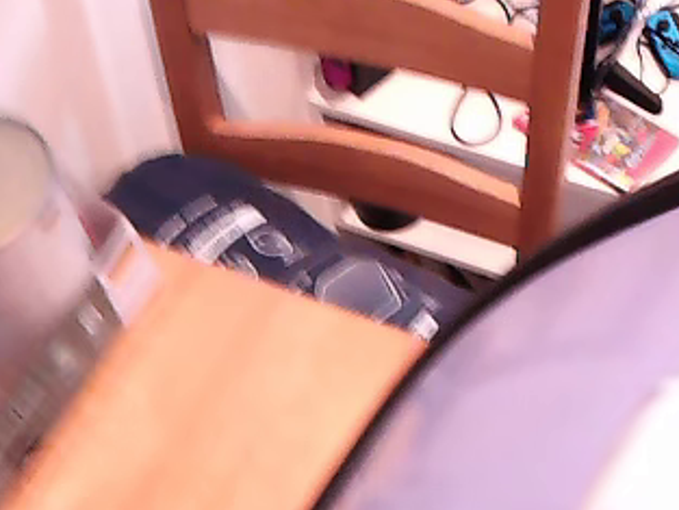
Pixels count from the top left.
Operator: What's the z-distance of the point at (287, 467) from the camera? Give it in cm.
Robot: 55.3
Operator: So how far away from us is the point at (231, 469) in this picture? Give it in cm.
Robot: 55.6
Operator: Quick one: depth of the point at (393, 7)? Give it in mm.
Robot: 752
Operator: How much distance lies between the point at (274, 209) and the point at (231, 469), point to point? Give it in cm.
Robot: 29.6
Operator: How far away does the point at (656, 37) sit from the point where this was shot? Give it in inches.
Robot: 49.8
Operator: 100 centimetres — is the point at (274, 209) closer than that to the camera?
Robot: Yes.
